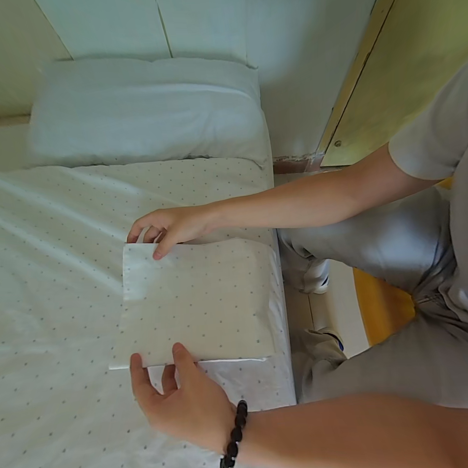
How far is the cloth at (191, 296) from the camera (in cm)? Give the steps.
Opposite edges: (113, 350), (275, 349)
True size: about 27.1 cm
Size in the image = sqrt((275 - 113)^2 + (350 - 349)^2) = 162 px
Focal length: about 200 px
Distance from the camera = focal length * true size / size in the image = 200 * 27.1 / 162 = 33.5 cm
